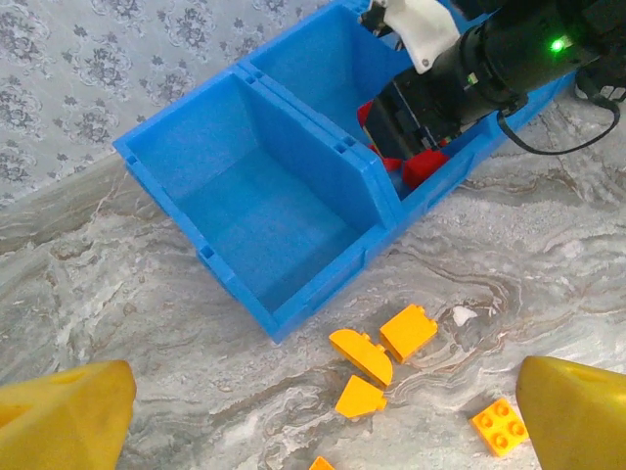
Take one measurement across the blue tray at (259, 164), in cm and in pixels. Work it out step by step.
Actual span ≈ 24.4 cm
Edge pixels: (240, 62), (392, 241)
Span in pixels = sqrt((392 - 240)^2 + (241 - 62)^2) = 235 px
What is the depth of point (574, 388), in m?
0.073
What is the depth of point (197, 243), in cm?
30.5
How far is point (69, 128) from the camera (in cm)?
49.2
